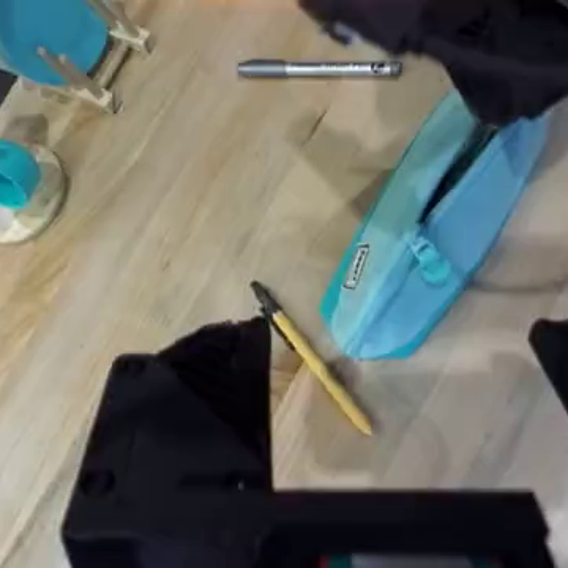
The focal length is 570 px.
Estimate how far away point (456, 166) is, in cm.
34.8
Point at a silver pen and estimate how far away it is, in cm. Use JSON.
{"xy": [319, 68], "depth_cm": 48.5}
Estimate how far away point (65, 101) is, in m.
0.564
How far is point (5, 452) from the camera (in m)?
0.495
